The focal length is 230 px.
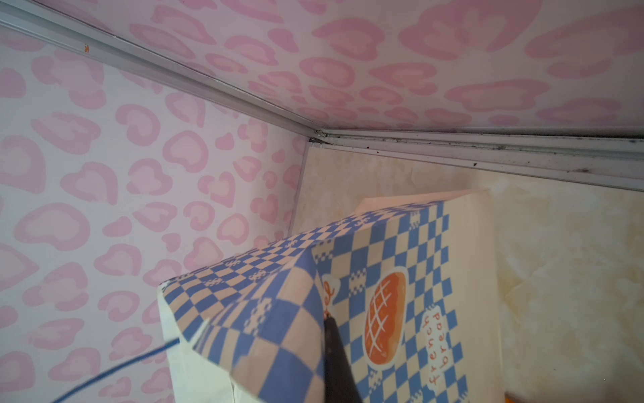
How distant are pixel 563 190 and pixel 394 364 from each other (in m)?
0.248

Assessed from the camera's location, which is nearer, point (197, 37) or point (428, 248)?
point (428, 248)

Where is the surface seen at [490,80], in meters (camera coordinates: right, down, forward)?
(0.165, -0.111, 0.217)

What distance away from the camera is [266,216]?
54.9 centimetres

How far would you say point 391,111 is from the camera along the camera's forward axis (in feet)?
1.179

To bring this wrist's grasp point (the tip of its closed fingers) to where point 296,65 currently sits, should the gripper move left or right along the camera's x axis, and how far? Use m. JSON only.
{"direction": "left", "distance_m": 0.028}

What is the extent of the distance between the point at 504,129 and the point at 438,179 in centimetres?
11.3

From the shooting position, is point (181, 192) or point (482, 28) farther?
point (181, 192)

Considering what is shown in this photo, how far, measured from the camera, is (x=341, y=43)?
0.215 metres

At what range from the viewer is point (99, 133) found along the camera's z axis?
0.334 m

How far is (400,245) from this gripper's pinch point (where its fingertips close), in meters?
0.078

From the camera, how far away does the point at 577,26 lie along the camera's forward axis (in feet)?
0.462

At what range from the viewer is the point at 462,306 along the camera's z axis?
203 mm

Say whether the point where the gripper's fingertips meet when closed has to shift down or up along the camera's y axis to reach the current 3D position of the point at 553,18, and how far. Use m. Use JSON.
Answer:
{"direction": "up", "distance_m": 0.157}

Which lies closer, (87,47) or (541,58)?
(541,58)

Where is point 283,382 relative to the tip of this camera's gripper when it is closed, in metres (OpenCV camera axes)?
(-0.009, -0.007, -0.036)

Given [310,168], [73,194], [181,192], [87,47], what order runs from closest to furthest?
[87,47] < [73,194] < [181,192] < [310,168]

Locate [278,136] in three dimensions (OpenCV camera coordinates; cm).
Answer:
(-9.5, -14.3, 52.2)

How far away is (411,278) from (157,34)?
381 mm

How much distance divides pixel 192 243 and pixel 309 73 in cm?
37.7

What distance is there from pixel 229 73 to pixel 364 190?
0.287 metres

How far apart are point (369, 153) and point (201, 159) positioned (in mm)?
319

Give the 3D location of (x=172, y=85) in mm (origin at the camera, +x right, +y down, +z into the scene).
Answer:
(-241, -180, 367)

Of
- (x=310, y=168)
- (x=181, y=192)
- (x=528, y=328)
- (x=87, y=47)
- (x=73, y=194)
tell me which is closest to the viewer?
(x=528, y=328)

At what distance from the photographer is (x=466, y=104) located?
0.911 ft

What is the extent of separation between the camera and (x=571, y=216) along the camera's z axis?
226 millimetres

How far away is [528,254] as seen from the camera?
0.808 ft
